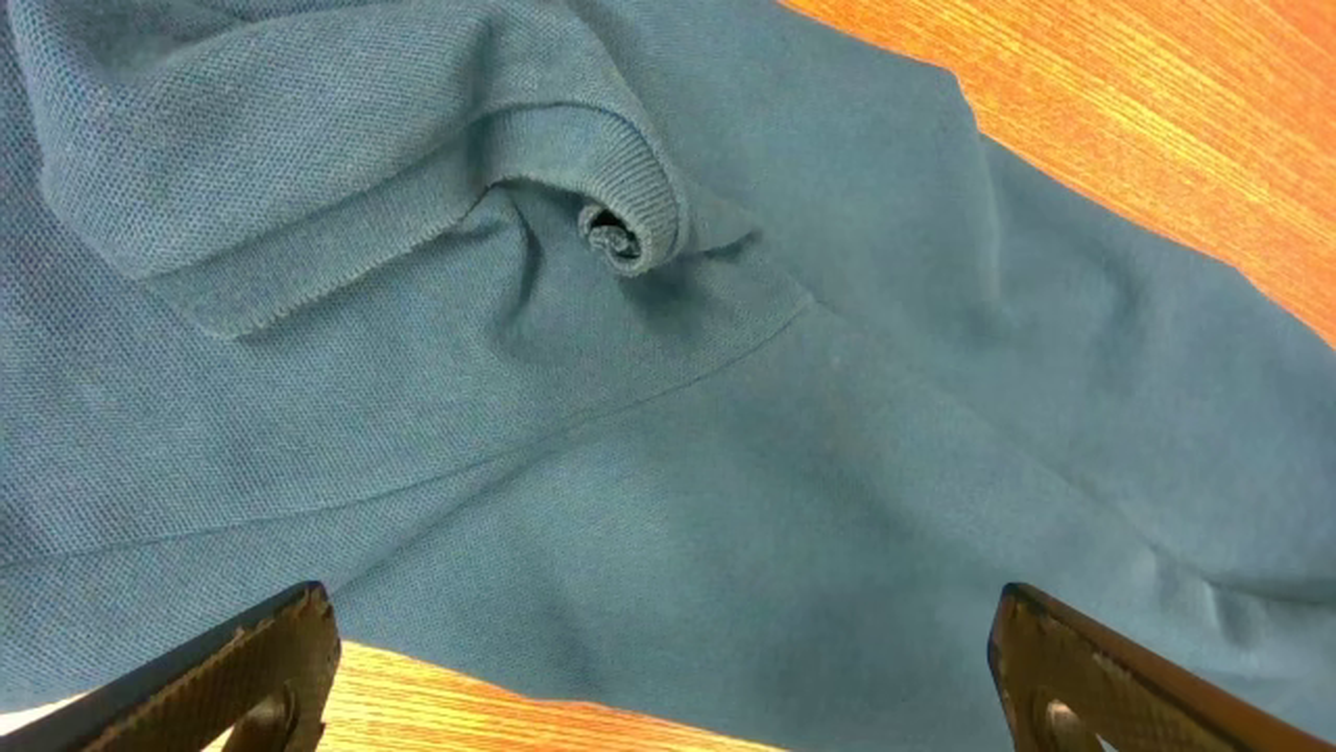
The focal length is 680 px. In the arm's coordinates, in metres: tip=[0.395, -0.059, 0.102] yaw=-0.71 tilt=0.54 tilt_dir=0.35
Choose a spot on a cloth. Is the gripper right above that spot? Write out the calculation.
Cloth: at (564, 322)
Going straight down, the gripper lands at: (560, 492)
Offset right in the image ~ 0.000 m
Offset up in the image ~ 0.050 m
Image right, in the arm's axes = (cos(yaw), sin(yaw)) = (cos(-0.71), sin(-0.71)) = (0.758, -0.652)
Image up, in the arm's axes = (-sin(yaw), cos(yaw)) = (0.652, 0.758)
Move = offset right * image right + offset up * image up = 0.000 * (0.758, -0.652) + 0.050 * (0.652, 0.758) = (0.033, 0.038) m
Target = tip + move = (0.395, -0.059) + (0.033, 0.038) = (0.428, -0.021) m
Length of the move = sqrt(0.033**2 + 0.038**2) = 0.050 m
Lined up (within 0.02 m)? 0.050 >= 0.02, so no
